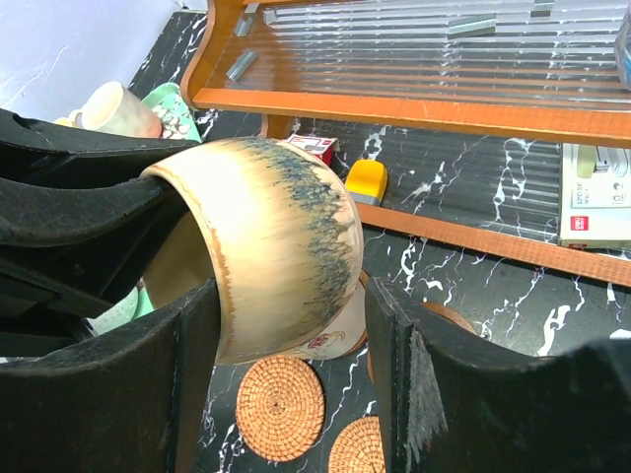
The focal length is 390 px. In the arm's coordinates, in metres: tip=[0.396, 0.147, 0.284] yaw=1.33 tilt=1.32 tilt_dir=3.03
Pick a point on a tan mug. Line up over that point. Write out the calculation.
Tan mug: pixel (270, 227)
Going straight down, the gripper lands at: (295, 283)
Gap right in the picture ≈ 0.001 m
Gap up in the picture ≈ 0.015 m
Picture right, in the arm's axes = (cos(yaw), sin(yaw)) = (cos(1.33), sin(1.33)) = (0.238, 0.971)
Picture up, in the arm's axes = (-sin(yaw), cos(yaw)) = (-0.971, 0.238)
Move = gap right * picture right + gap up * picture up = 0.001 * (0.238, 0.971) + 0.015 * (-0.971, 0.238) = (-0.014, 0.005) m
Goal = tip + move = (0.396, 0.147) + (-0.014, 0.005) = (0.382, 0.152) m
Distance to move = sqrt((-0.014)^2 + 0.005^2) = 0.015 m
Lined up before the move (within 0.02 m)? 0.015 < 0.02, so yes
